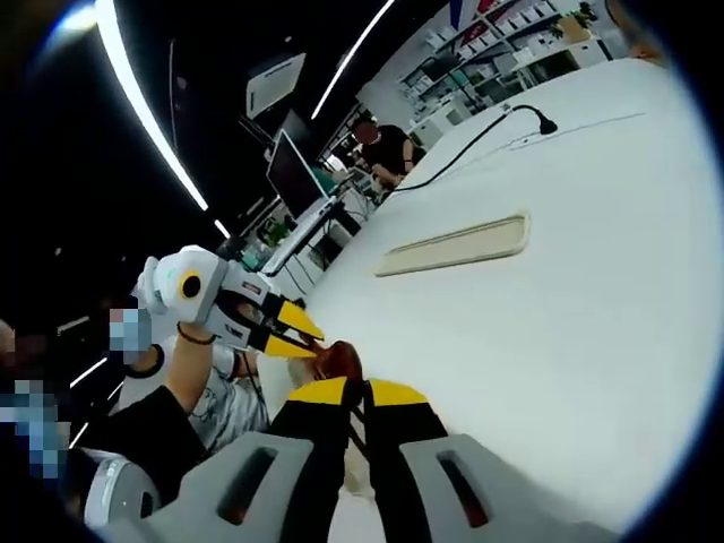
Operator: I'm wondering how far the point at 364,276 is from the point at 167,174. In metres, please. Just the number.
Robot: 3.559
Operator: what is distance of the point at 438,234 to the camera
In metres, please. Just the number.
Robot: 0.321
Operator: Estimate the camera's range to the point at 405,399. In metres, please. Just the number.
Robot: 0.083
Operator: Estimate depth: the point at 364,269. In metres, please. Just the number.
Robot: 0.431
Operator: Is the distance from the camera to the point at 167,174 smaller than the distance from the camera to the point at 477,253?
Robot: no
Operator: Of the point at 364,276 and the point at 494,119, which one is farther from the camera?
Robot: point at 494,119
